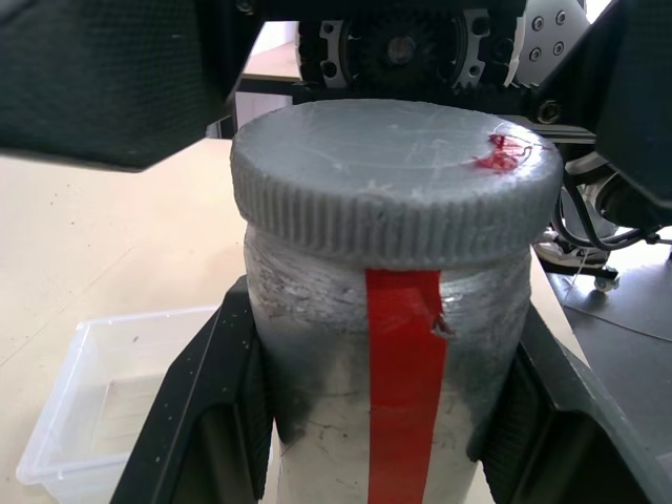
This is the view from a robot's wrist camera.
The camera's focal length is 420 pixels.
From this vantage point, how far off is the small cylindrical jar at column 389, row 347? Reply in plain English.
Roughly 5.6 cm from the viewpoint.
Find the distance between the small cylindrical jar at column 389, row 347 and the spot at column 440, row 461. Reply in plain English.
2.6 cm or so.
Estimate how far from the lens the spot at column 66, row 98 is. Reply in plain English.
It's about 6.1 cm away.
